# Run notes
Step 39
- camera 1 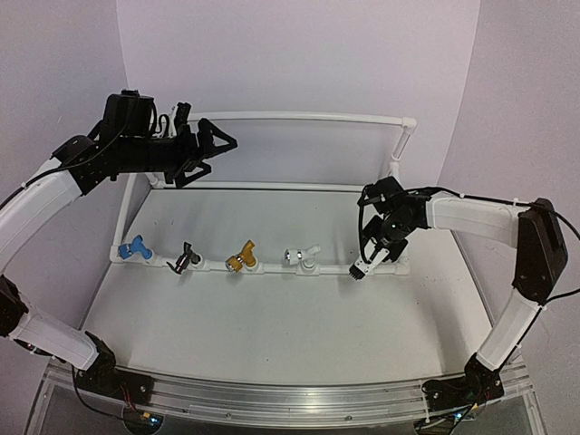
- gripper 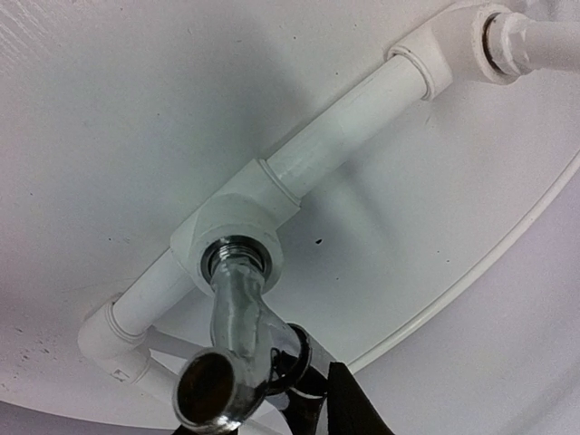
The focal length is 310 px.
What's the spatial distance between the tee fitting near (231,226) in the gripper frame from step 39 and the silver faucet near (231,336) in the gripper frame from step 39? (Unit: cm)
4.6 centimetres

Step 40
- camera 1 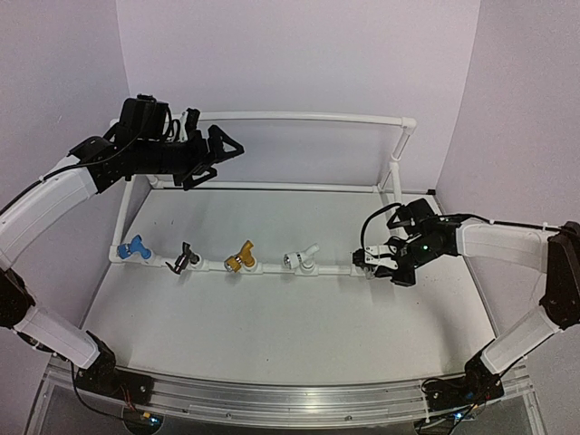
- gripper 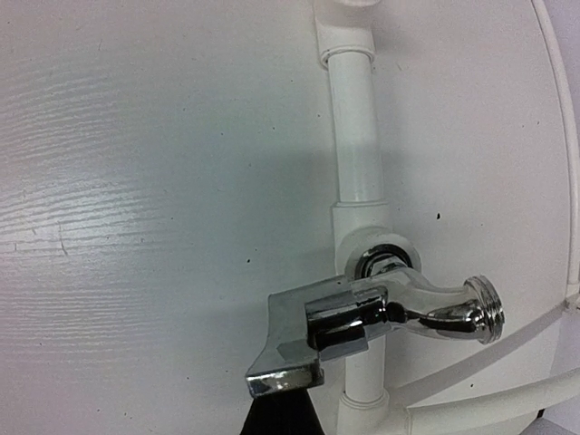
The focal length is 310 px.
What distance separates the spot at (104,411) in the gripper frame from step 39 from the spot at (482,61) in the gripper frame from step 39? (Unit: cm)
45.8 centimetres

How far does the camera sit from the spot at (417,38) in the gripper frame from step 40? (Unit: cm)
20.7 centimetres

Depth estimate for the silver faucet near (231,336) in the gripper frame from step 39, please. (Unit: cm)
8.1 centimetres

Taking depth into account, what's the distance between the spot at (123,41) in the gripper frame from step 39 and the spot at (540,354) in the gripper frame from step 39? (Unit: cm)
57.0 centimetres

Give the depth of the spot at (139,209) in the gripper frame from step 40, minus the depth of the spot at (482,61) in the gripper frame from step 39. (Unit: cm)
5.2 centimetres

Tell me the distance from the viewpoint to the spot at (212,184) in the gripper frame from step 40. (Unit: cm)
16.4 centimetres

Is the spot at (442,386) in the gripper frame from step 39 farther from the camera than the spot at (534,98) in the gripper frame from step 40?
yep

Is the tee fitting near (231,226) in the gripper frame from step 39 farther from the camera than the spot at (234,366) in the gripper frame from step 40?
nope

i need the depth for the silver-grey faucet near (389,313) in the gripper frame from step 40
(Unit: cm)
9.0 centimetres

